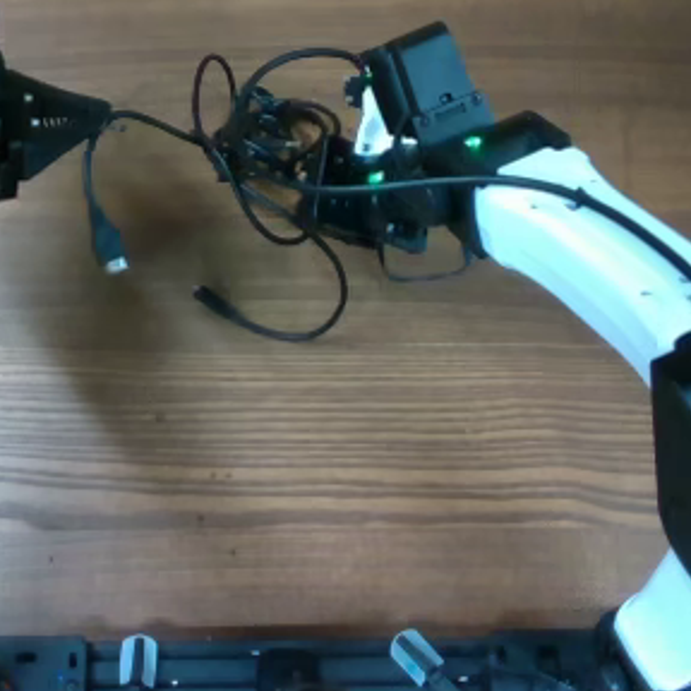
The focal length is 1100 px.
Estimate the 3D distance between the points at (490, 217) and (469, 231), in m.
0.036
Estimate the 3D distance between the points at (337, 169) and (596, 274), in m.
0.285
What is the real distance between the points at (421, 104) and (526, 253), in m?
0.134
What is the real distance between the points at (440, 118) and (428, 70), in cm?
3.1
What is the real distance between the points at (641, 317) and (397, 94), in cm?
26.0
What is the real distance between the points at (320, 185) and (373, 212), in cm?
4.2
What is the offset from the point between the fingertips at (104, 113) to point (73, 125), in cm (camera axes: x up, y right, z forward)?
-1.2, -2.0, -2.1
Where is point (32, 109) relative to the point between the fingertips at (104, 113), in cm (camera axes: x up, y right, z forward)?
0.3, -5.2, -0.4
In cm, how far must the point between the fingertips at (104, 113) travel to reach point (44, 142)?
6.1
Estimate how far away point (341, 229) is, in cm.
78.9
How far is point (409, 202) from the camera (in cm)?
73.4
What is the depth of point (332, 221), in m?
0.781
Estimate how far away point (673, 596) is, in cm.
59.0
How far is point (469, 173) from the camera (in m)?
0.615
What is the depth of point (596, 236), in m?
0.544
